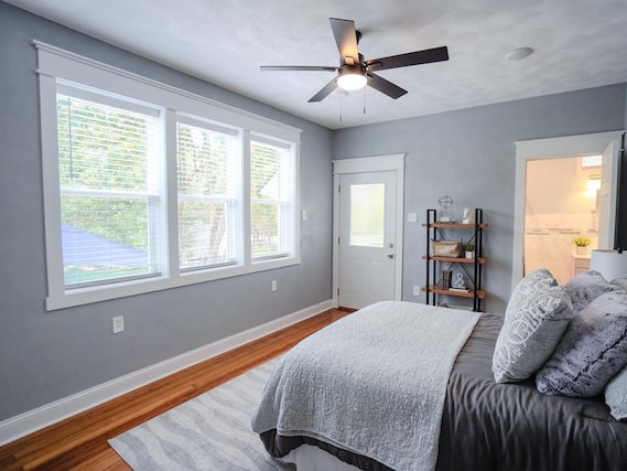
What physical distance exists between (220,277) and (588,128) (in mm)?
3957

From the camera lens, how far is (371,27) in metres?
2.24

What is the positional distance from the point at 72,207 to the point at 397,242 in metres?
3.53

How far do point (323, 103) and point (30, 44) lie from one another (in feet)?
8.20

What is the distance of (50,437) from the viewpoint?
210cm

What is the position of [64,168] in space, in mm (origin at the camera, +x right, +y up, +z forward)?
(-1717, 463, 2324)

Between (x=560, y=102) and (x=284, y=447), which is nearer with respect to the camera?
(x=284, y=447)

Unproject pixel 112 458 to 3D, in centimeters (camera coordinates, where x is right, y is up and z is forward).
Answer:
(-114, -127, 191)

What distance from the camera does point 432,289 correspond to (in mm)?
3960

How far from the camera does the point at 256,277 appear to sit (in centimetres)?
378

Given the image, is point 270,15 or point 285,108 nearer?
point 270,15

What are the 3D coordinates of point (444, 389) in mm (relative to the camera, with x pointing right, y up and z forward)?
(541, -636, 1369)

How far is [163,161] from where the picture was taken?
2856 mm

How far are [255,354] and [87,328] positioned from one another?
148cm

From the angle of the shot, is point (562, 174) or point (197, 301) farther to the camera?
point (562, 174)

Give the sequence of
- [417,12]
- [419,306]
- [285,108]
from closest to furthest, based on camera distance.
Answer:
[417,12]
[419,306]
[285,108]

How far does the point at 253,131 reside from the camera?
12.0 ft

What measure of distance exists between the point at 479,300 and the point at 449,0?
313 centimetres

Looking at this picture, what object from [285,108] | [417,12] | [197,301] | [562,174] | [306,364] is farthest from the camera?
[562,174]

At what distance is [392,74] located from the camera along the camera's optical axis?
2968mm

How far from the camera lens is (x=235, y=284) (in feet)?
11.6

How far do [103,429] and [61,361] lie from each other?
1.78ft

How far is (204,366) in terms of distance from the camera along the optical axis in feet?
10.1
